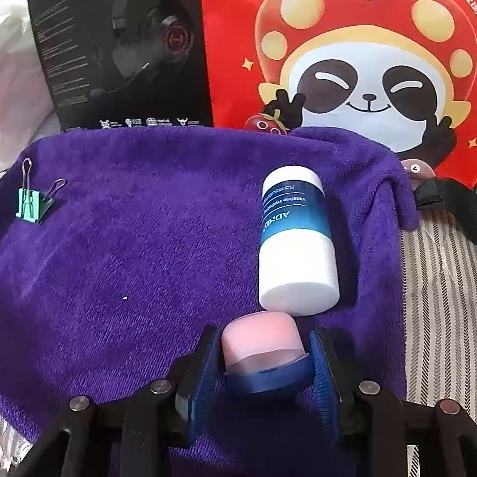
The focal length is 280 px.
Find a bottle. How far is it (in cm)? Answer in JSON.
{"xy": [298, 262], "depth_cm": 11.2}
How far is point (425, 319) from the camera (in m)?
0.138
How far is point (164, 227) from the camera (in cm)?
16.4
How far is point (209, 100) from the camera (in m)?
0.195
